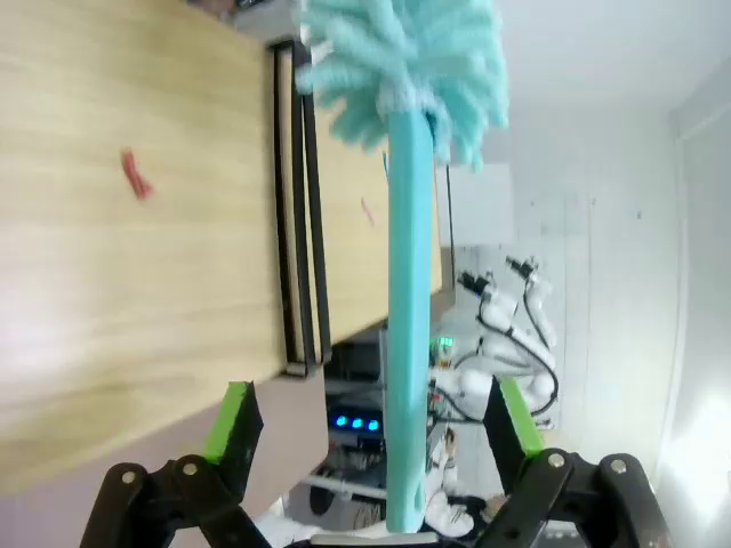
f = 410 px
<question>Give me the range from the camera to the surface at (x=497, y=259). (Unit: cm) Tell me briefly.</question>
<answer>About 312 centimetres.</answer>
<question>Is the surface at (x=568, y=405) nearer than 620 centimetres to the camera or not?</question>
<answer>Yes.</answer>
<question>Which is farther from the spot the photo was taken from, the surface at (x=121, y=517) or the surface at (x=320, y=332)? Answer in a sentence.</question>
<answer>That would be the surface at (x=320, y=332).</answer>
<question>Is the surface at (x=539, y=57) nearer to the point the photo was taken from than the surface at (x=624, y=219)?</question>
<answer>Yes.</answer>
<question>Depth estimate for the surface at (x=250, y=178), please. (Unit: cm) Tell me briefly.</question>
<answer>About 21 centimetres from the camera.</answer>
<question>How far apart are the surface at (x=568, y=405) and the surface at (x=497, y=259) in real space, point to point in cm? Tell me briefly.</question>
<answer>Around 136 centimetres.</answer>
